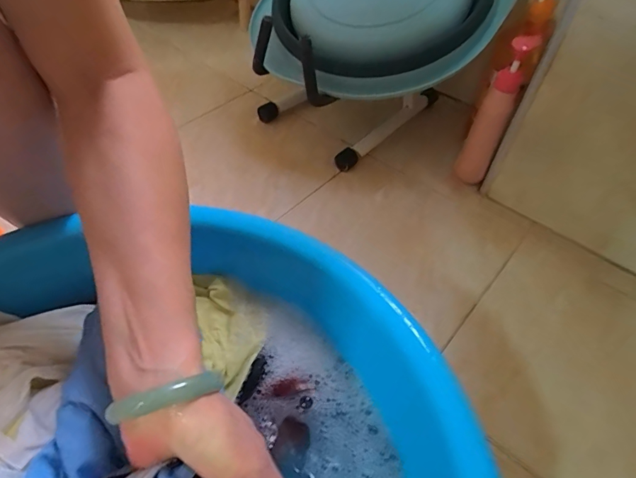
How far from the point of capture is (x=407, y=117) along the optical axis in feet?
2.581

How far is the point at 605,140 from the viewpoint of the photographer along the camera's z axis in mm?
537

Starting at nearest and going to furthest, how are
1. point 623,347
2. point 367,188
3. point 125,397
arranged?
1. point 125,397
2. point 623,347
3. point 367,188

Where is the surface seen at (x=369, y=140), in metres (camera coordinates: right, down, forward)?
(0.097, -0.186, 0.775)

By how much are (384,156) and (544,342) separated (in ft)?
1.293

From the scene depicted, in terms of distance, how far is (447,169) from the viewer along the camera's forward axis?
0.711 m

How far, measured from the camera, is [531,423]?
45.1 centimetres

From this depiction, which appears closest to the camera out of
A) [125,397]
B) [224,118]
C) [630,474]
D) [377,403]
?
[125,397]

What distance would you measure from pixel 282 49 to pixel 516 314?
1.690 ft

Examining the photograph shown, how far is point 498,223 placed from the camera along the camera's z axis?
0.638m

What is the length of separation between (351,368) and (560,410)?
278 millimetres

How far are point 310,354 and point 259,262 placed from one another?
0.099 m

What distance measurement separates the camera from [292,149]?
0.741 metres

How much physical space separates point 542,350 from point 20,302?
1.873 feet

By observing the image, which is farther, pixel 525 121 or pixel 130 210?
pixel 525 121

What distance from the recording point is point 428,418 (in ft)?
1.036

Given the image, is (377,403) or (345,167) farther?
(345,167)

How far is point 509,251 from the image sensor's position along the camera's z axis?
1.934ft

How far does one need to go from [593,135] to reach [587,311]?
0.234m

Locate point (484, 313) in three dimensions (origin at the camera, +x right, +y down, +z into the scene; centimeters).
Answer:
(21.8, 9.7, 53.5)

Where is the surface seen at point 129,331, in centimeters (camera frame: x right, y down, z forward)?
(-11.1, 5.5, 24.3)

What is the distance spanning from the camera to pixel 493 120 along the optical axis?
0.624 m
